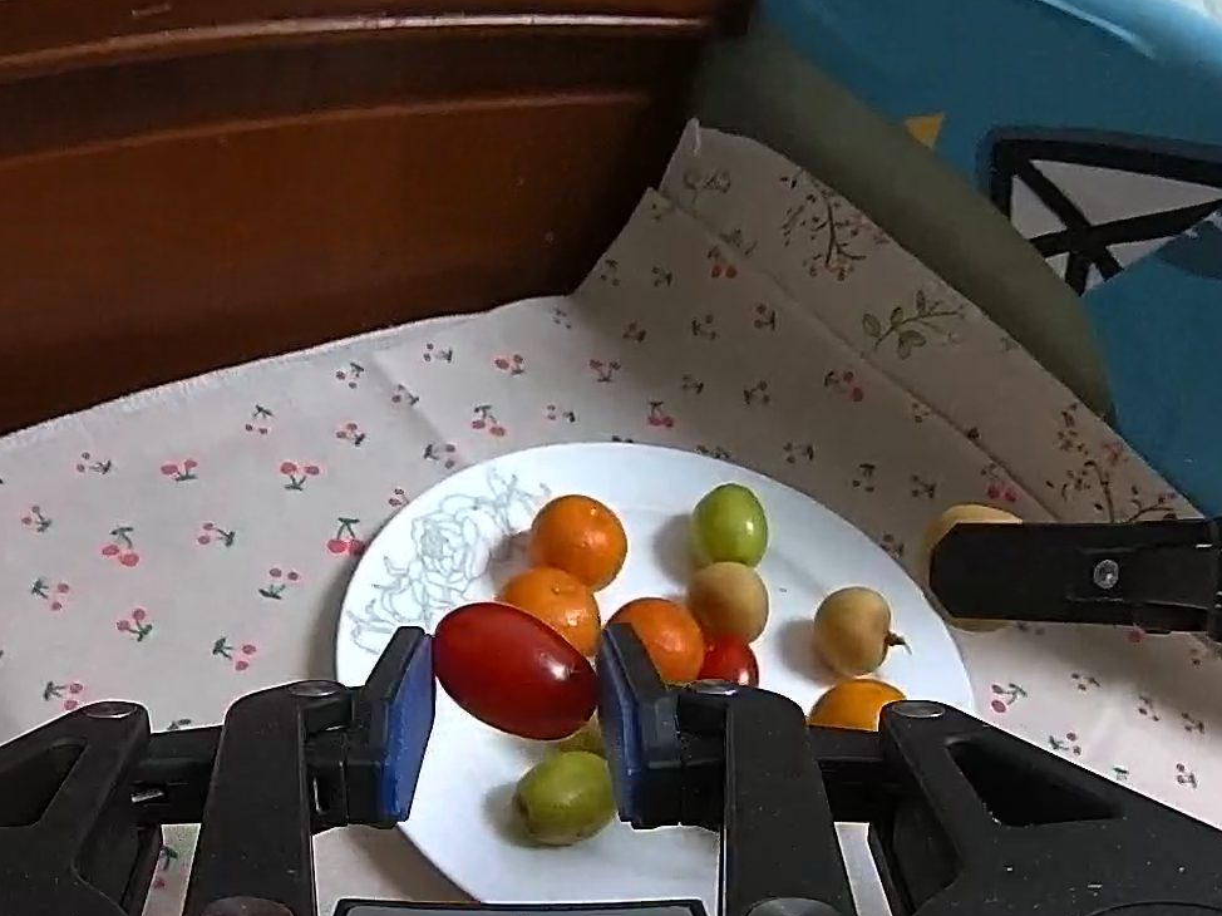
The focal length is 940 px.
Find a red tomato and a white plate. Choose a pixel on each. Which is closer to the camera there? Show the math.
Red tomato: at (503, 663), depth ≈ 14.3 cm
White plate: at (454, 543), depth ≈ 30.9 cm
Compare the depths: 14.3 < 30.9
Answer: red tomato
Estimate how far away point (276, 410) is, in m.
0.360
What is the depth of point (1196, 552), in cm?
12.7
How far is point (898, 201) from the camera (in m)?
0.359
